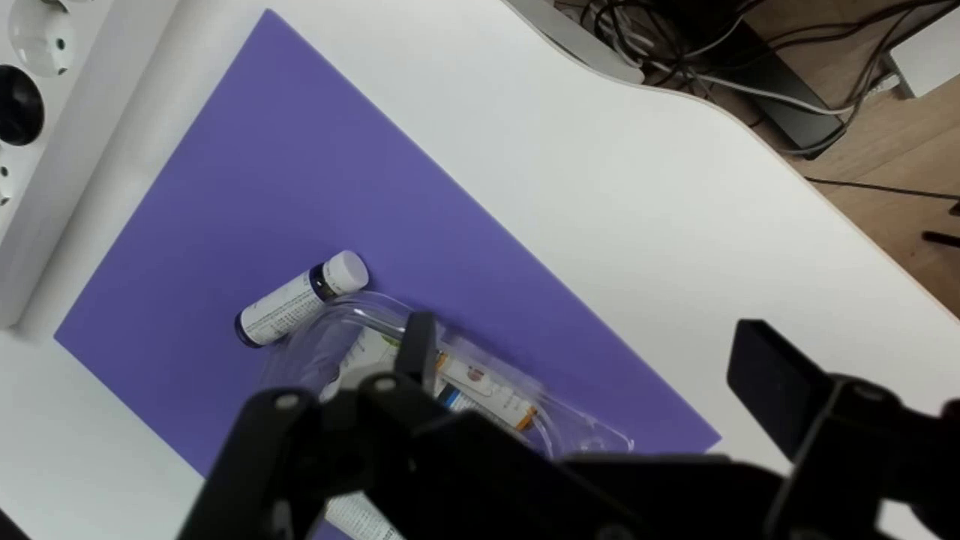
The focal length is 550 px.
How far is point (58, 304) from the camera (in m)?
0.354
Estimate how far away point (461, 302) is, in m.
0.299
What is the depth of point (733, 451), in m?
0.290
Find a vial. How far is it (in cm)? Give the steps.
Pixel: (334, 278)
Edges: (239, 337), (362, 262)
Apparent size = √((362 − 239)² + (337 − 262)²) = 144 px
Physical size ≈ 8.1 cm
Distance = focal length × physical size / apparent size = 550 × 8.1 / 144 = 30.9 cm
